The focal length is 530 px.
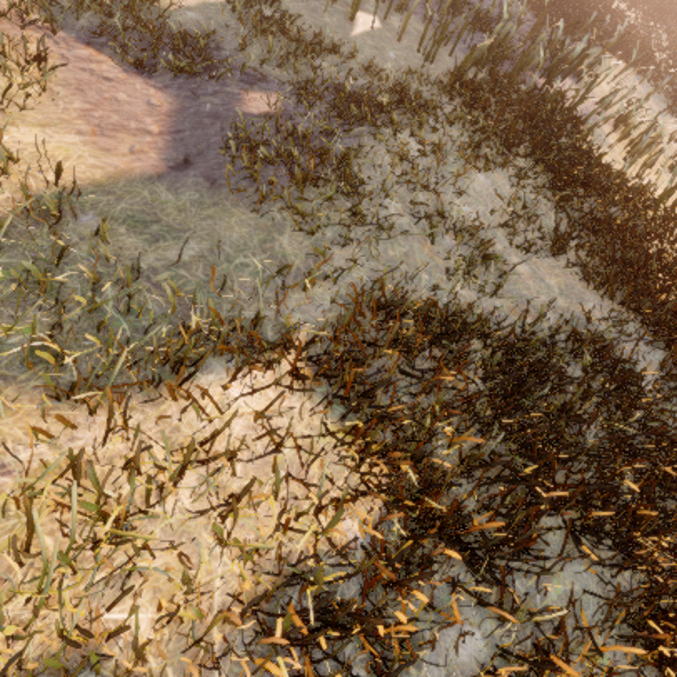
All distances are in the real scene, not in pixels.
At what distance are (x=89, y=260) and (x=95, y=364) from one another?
1.07m

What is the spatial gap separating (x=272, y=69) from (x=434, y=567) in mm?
6901

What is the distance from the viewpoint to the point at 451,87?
29.6ft

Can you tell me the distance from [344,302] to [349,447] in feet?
5.21

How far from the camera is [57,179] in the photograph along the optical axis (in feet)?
16.7

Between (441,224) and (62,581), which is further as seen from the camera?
(441,224)

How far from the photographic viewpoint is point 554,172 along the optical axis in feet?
29.9

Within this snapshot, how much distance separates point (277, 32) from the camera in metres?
8.04

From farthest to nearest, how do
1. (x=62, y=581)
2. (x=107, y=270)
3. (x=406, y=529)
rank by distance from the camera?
(x=107, y=270) → (x=406, y=529) → (x=62, y=581)

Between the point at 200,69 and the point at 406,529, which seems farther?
the point at 200,69

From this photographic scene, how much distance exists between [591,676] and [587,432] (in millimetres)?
2664

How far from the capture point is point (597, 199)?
937cm

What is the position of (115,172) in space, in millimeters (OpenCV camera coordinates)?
(-2164, -1676, 5481)

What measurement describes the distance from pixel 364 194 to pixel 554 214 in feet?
14.0

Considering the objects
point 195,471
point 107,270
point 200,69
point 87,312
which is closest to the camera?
point 195,471

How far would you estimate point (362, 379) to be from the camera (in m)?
4.43

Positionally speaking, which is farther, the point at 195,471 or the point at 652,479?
the point at 652,479

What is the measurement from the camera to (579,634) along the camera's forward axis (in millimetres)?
4369

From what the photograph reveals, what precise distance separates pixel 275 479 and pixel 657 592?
384 centimetres

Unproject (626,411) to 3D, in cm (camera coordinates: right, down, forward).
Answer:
(343, 85, 606)

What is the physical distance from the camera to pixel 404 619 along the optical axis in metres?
3.24

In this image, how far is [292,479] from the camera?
3.70 meters

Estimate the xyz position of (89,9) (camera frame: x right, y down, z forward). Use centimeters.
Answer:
(-334, -450, 730)
